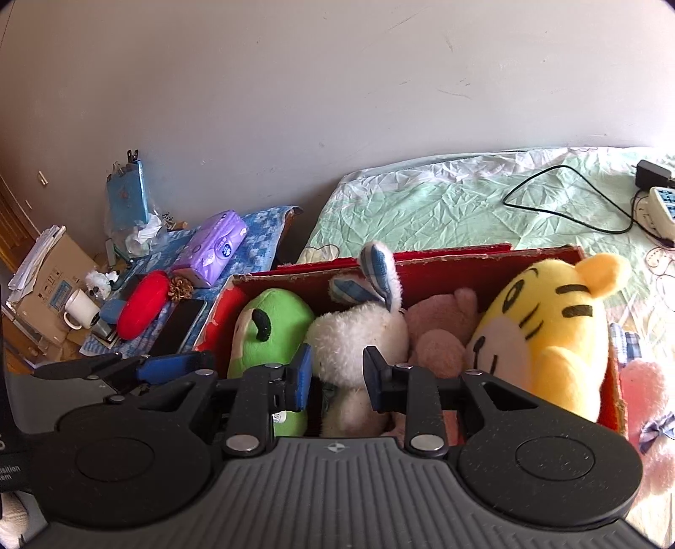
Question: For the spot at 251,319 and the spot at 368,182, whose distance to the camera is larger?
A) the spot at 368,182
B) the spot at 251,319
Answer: A) the spot at 368,182

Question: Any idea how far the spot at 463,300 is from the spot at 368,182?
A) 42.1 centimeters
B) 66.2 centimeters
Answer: A) 42.1 centimeters

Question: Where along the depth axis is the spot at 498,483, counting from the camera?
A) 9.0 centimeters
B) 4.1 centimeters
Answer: B) 4.1 centimeters

